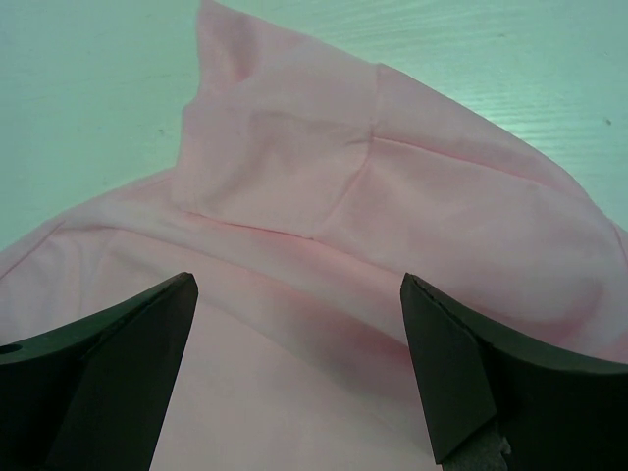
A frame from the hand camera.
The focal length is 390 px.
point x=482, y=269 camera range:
20.7 cm.
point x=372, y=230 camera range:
22.9 cm.
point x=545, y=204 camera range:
19.4 cm.
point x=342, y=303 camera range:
23.8 cm.
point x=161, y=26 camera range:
28.0 cm.
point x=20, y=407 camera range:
6.1 cm.
